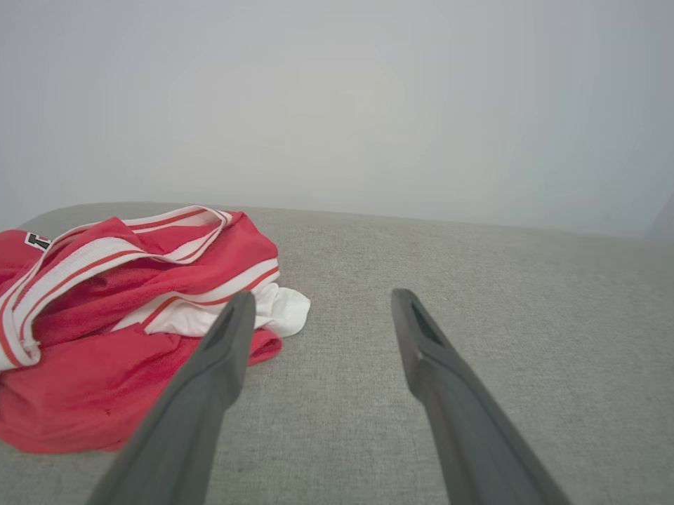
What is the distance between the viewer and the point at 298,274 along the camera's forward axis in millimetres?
310

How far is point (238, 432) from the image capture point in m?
0.19

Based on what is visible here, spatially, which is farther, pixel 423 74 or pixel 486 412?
pixel 423 74

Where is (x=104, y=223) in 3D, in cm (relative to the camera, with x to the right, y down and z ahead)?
(-15.7, -2.0, 22.5)

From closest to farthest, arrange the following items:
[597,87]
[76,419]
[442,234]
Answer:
[76,419] < [442,234] < [597,87]

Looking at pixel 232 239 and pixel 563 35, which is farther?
pixel 563 35

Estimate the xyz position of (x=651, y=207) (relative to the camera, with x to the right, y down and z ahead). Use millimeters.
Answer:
(609, -86, 659)

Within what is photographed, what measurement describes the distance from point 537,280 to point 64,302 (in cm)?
37.9

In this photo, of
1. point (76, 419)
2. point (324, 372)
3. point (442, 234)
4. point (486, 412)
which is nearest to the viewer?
point (486, 412)

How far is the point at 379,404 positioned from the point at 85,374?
16.8cm

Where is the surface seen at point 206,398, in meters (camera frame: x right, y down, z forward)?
(-0.027, 0.030, 0.070)

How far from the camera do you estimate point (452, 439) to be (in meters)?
0.07

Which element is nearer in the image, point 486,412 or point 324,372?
point 486,412

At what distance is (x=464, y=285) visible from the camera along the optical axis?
0.31 m

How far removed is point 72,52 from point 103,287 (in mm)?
416

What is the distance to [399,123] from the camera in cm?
52.5

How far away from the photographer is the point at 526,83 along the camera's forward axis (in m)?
0.51

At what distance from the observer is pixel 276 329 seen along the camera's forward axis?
0.803 feet

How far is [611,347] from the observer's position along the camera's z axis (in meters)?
0.27

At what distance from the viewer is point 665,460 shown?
20.2cm

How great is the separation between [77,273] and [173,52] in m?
0.39

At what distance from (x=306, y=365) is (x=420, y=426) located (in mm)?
79

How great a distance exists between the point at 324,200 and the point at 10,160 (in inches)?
19.32
